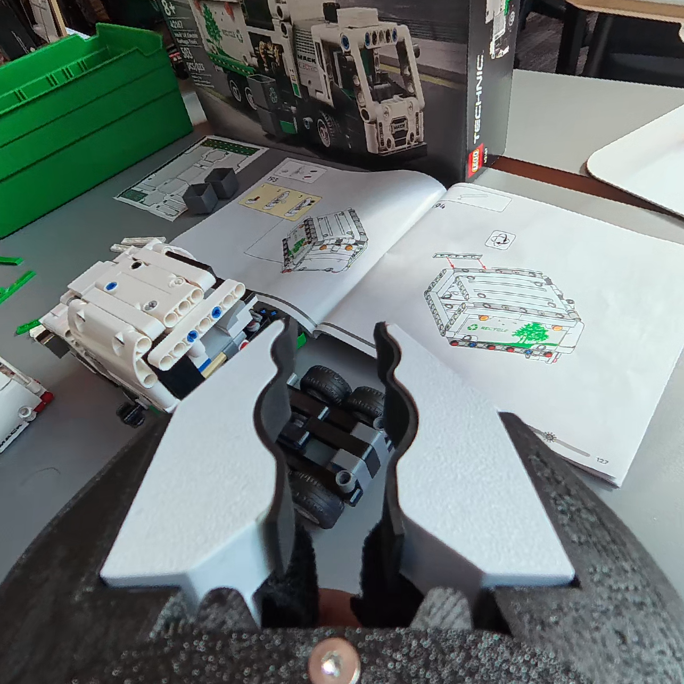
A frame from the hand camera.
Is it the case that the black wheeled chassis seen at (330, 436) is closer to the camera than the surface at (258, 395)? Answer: nope
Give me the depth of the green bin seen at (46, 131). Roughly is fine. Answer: 47 centimetres
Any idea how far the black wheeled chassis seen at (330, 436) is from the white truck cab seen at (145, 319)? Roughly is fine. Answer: 10 centimetres
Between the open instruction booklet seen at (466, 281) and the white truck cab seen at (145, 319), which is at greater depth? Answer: the open instruction booklet
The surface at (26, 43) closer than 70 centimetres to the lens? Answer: nope
